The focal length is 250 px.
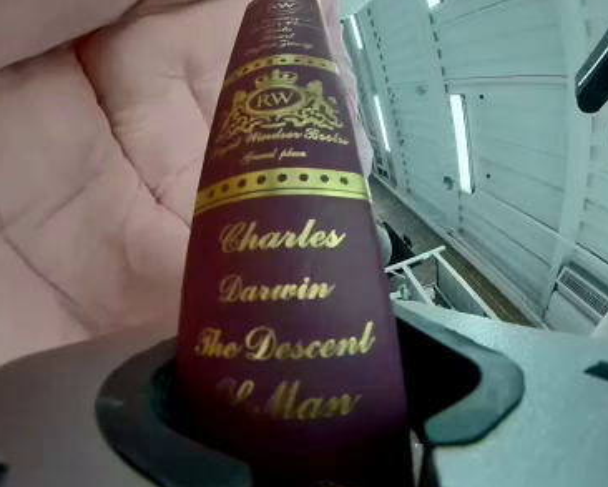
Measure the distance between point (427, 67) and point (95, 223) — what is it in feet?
13.221

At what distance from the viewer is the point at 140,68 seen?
22.8 cm

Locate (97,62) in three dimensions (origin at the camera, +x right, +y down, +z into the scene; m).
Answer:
(-0.237, -0.187, 0.187)

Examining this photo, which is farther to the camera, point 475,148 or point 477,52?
point 475,148

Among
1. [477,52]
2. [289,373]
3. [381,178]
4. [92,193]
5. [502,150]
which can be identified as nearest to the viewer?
[289,373]

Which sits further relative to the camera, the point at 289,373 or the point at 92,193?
the point at 92,193

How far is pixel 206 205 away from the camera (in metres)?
0.086

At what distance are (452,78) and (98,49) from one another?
3578mm

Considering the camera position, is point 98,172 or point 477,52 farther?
point 477,52

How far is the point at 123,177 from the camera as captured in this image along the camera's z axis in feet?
0.906

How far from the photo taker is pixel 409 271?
2765mm

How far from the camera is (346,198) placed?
0.271 feet

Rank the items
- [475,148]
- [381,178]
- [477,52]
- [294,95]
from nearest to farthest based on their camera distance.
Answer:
[294,95] < [477,52] < [475,148] < [381,178]

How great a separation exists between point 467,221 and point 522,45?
2642mm

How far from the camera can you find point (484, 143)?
2.452 m

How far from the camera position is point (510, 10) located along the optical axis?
1171mm

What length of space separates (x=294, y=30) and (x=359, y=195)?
0.092 m

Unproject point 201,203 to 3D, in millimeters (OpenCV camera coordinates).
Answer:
(-38, -14, 89)

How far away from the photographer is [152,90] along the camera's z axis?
259 millimetres

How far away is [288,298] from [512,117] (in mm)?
3012

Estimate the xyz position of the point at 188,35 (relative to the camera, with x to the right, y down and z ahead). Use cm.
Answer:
(-16.2, -27.0, 24.8)

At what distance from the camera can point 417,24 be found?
2426mm

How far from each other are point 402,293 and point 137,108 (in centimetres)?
293.5
